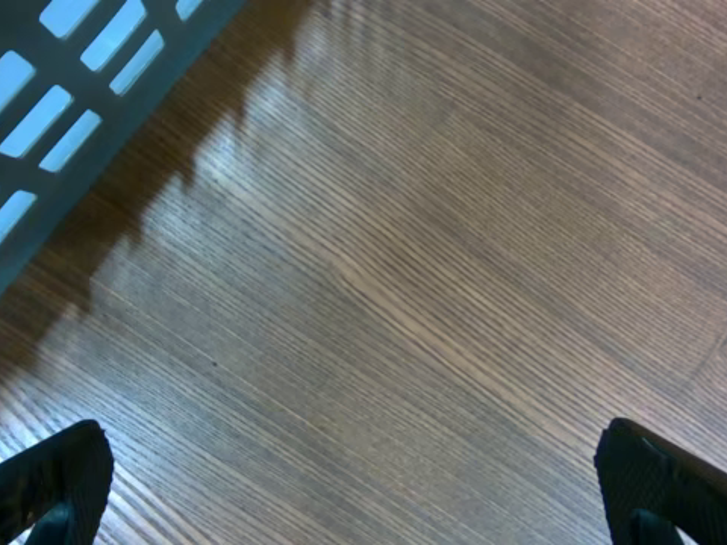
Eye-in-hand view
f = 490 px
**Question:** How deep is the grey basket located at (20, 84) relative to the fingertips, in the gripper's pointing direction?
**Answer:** About 81 mm

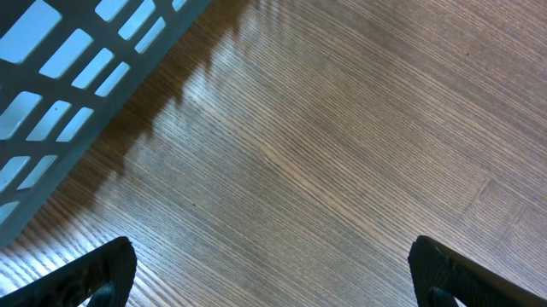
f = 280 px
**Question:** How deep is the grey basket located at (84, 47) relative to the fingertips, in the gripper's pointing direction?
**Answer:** About 76 mm

